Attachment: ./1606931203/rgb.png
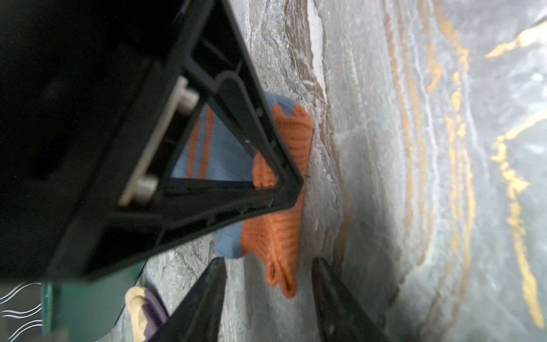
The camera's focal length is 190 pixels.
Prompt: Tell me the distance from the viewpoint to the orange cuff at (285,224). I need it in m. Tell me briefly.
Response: The depth of the orange cuff at (285,224) is 0.094 metres.

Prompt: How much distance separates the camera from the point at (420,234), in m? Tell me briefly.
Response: The point at (420,234) is at a depth of 0.071 metres.

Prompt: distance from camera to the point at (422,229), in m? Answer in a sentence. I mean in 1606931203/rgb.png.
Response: From the lens, the point at (422,229) is about 0.071 metres away.

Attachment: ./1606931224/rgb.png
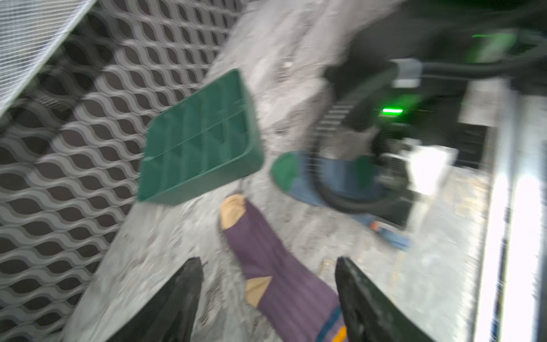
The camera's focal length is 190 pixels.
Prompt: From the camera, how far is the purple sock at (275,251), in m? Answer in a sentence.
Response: The distance between the lens and the purple sock at (275,251) is 0.325 metres.

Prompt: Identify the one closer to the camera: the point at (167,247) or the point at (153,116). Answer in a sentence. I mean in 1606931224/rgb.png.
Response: Of the point at (167,247) and the point at (153,116), the one in front from the camera's view is the point at (167,247).

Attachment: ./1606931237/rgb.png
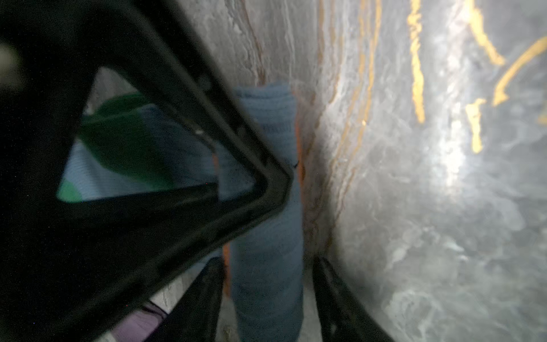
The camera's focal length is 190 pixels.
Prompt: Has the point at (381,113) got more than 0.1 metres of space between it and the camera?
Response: no

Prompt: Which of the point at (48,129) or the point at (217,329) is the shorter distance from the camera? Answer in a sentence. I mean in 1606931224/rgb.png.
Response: Between the point at (48,129) and the point at (217,329), the one closer to the camera is the point at (217,329).

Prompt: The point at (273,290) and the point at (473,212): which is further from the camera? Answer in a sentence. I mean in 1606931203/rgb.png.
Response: From the camera's viewpoint, the farther of the point at (273,290) and the point at (473,212) is the point at (273,290).

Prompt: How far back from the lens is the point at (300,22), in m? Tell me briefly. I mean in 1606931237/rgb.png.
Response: The point at (300,22) is at a depth of 0.065 metres.

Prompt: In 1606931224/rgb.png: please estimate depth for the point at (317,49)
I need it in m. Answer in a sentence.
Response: The range from the camera to the point at (317,49) is 0.478 metres.

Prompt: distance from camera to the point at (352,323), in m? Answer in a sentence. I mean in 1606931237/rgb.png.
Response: The camera sees the point at (352,323) at a depth of 0.062 metres.

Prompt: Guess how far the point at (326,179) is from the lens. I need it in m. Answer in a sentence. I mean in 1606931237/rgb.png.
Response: Seen from the camera, the point at (326,179) lies at a depth of 0.080 metres.

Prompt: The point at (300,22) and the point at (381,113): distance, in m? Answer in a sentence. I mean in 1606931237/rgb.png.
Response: The distance from the point at (300,22) to the point at (381,113) is 0.040 metres.

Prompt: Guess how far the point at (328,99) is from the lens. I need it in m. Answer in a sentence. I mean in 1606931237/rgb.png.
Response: The image puts the point at (328,99) at a depth of 0.070 metres.

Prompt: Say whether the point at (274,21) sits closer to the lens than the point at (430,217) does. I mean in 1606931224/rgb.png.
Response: no

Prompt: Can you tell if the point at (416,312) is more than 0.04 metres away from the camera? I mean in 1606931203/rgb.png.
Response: yes

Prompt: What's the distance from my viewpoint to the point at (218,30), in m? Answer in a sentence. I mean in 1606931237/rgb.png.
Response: The image puts the point at (218,30) at a depth of 0.077 metres.

